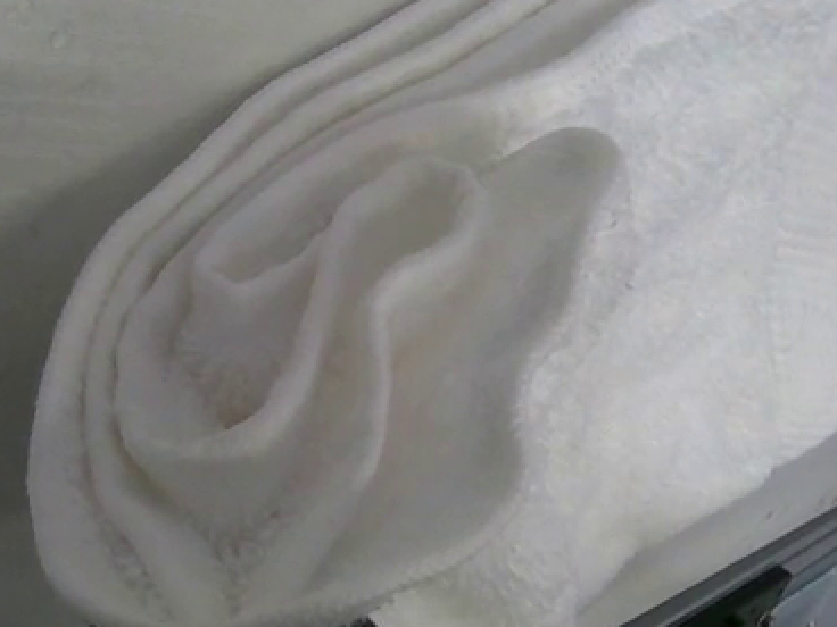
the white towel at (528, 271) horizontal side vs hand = right
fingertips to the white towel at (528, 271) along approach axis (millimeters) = 22
